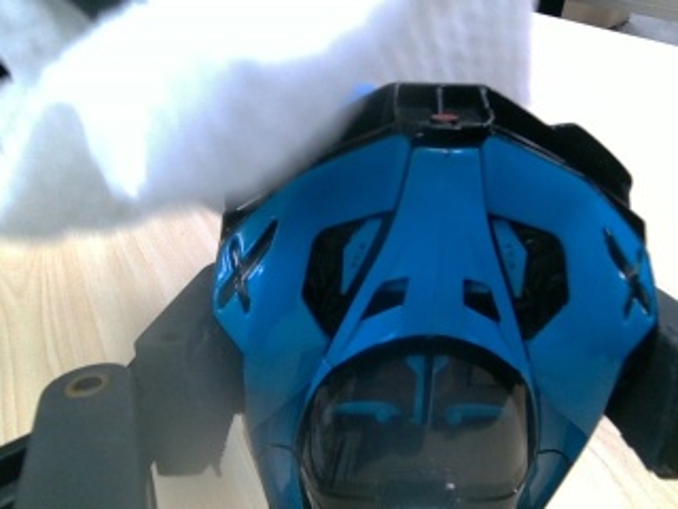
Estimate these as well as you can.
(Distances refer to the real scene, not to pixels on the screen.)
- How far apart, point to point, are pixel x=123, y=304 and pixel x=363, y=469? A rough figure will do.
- Going straight from pixel x=123, y=304 to pixel x=363, y=469 covers 0.24 metres.
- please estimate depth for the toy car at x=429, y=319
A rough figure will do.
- The distance between the camera and the toy car at x=429, y=319 comes out to 0.06 metres.
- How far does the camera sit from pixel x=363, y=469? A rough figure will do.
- From where the picture was taken, pixel x=363, y=469 is about 0.07 metres away.
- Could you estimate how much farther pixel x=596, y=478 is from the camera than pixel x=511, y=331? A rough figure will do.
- The additional distance from the camera to pixel x=596, y=478, beyond pixel x=511, y=331, is 0.10 metres.
